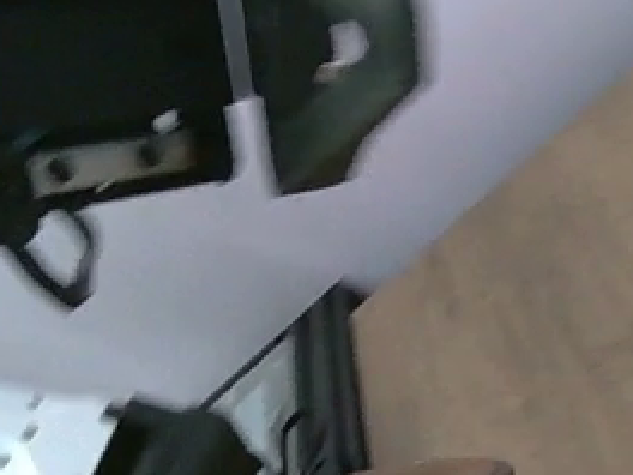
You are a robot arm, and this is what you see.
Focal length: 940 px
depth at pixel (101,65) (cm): 21
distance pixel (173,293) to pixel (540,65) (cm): 35
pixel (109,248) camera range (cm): 77
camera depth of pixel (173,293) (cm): 79
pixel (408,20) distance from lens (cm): 15
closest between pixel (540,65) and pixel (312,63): pixel (312,63)
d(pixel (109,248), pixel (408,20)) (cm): 65
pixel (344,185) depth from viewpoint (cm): 75
